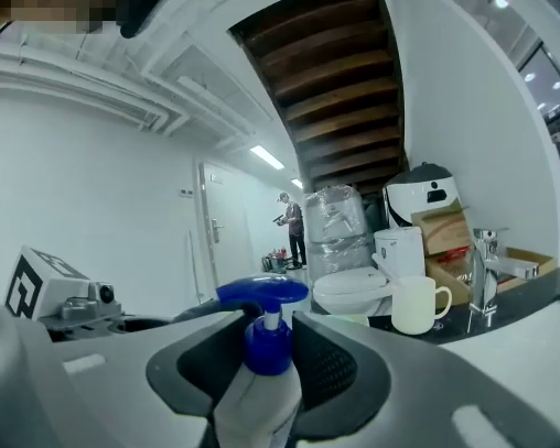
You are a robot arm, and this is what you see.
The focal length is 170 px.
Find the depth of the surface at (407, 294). roughly 0.8 feet
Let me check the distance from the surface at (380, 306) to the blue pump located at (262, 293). roughly 3.6 feet
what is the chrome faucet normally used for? It's used to turn running water on and off, usually at a sink.
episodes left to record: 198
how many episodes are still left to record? 198 episodes
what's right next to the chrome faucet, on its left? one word Mug
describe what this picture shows A wide-angle gripper view of a white room with a blue-topped pump bottle up close, a white mug, a faucet and a toilet beyond it, and a person standing in the background near a door.
